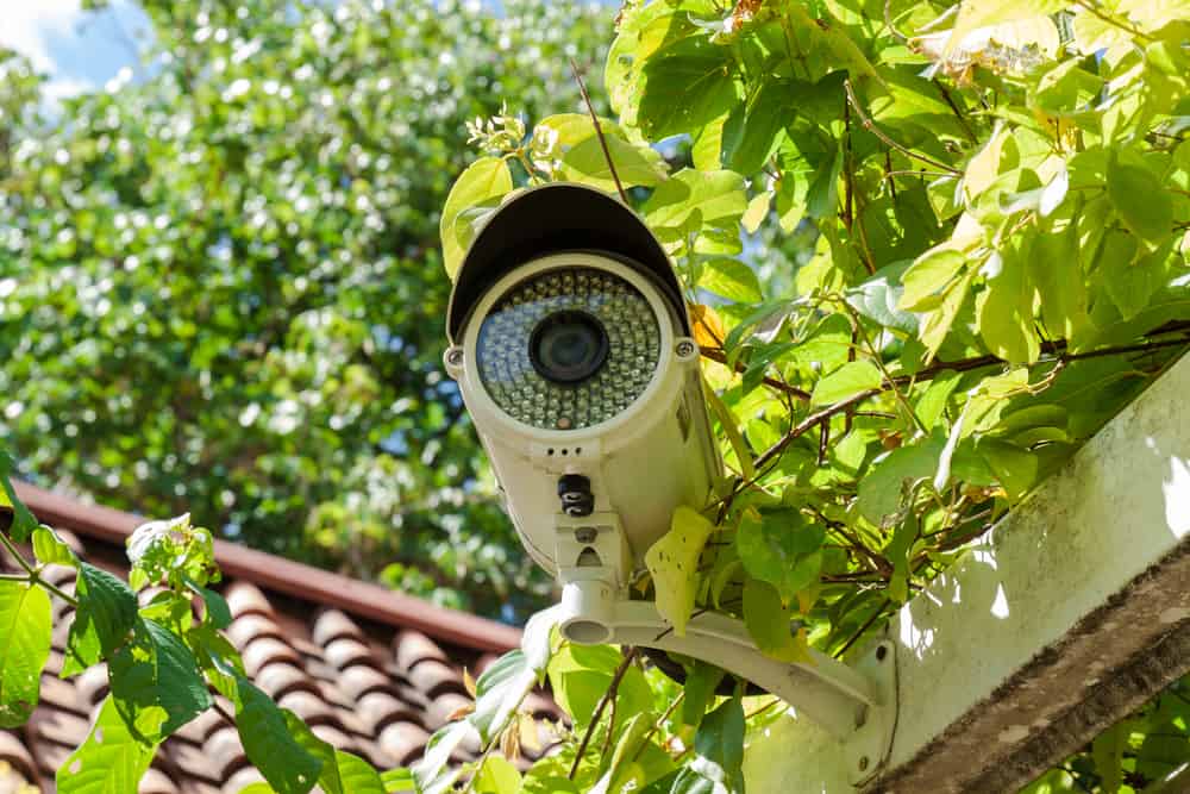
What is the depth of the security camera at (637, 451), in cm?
116.1
